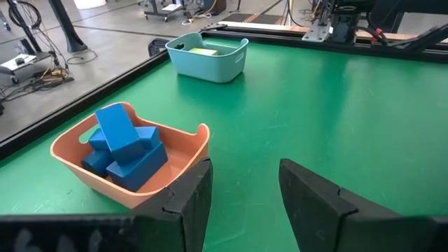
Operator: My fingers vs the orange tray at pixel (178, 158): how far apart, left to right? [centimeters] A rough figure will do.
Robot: Roughly 7 cm to the left.
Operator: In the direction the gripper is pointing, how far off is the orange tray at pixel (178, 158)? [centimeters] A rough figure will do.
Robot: About 16 cm along the axis.
